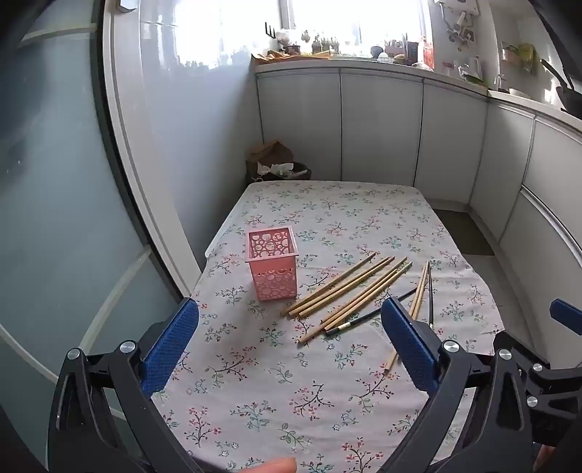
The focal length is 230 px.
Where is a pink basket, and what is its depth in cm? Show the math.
Pixel: (271, 248)
Opposite edges: (268, 228), (277, 298)
Size in the image = sqrt((277 - 268)**2 + (298 - 228)**2) = 71 px
Real size ~ 12.0 cm
Distance = focal length * real size / size in the image = 230 * 12.0 / 71 = 38.9 cm
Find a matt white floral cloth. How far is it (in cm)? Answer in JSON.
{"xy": [245, 398], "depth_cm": 24.0}
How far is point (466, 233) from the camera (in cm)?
93.9
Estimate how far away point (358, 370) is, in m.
0.264
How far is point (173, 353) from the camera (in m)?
0.077
